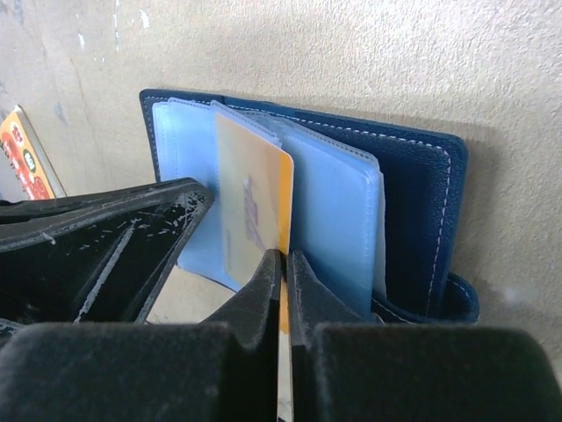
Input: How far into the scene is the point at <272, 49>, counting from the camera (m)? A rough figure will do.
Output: about 0.13 m
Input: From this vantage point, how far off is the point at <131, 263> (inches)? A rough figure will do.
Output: about 6 in
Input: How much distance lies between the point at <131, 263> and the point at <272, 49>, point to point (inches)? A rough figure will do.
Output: about 4 in
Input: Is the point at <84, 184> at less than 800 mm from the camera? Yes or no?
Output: yes
